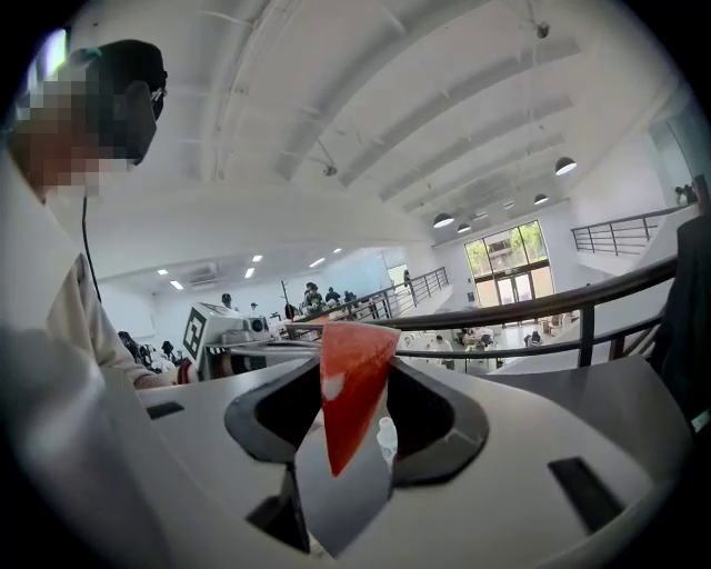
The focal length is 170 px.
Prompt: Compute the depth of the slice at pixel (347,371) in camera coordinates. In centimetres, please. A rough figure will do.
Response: 7 centimetres

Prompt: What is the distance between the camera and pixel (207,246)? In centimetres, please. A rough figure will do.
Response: 165 centimetres

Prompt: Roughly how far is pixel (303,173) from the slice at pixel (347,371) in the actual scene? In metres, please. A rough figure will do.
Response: 3.12 metres

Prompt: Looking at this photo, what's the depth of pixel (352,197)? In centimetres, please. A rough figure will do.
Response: 344 centimetres

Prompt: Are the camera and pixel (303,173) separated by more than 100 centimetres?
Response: Yep

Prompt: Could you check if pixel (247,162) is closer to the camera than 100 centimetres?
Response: Nope

